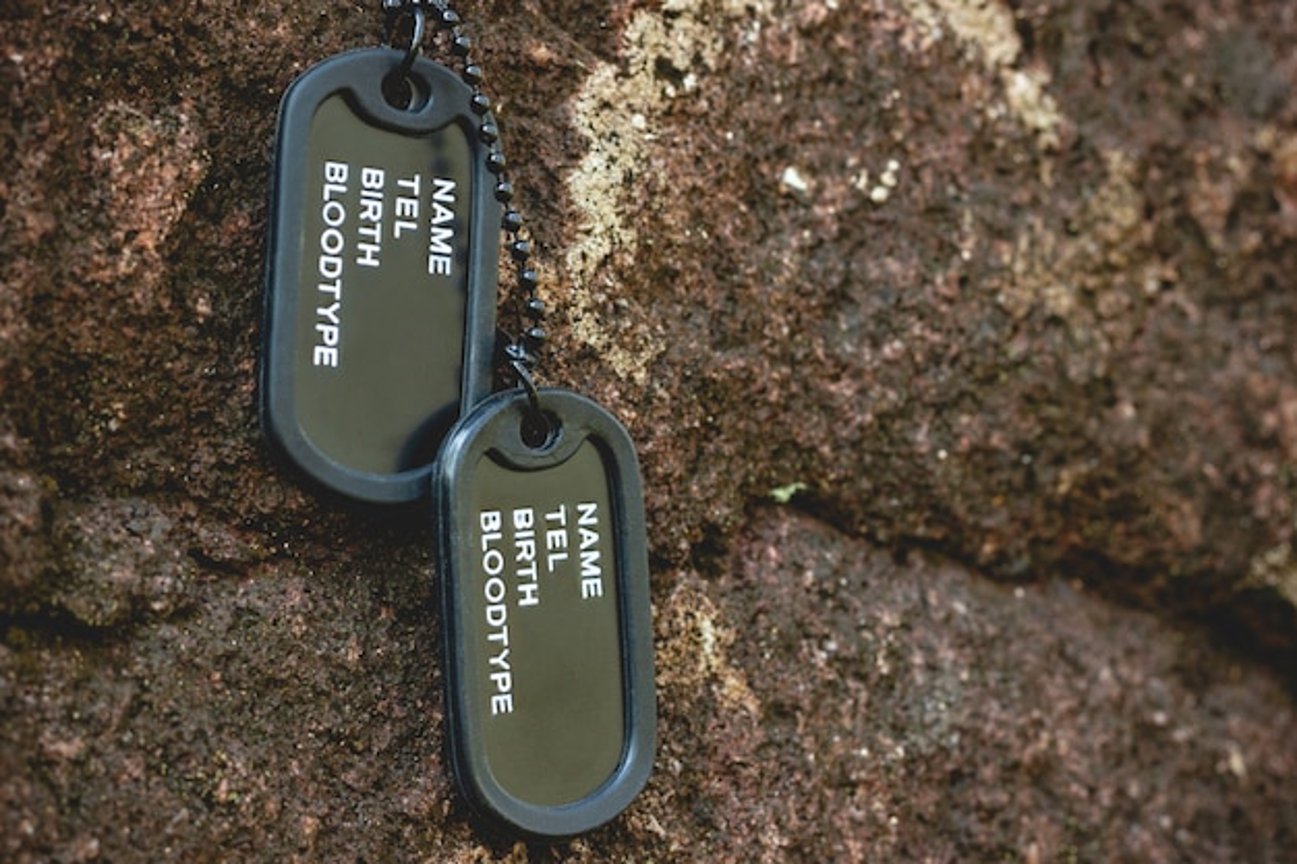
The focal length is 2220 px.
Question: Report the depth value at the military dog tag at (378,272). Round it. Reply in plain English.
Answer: Roughly 26 cm.

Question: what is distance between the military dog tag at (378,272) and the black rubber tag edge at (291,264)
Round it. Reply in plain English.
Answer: About 1 cm apart.

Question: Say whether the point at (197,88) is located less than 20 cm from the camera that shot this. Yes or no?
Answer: no

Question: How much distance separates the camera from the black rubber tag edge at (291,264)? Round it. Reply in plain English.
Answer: About 25 cm from the camera.

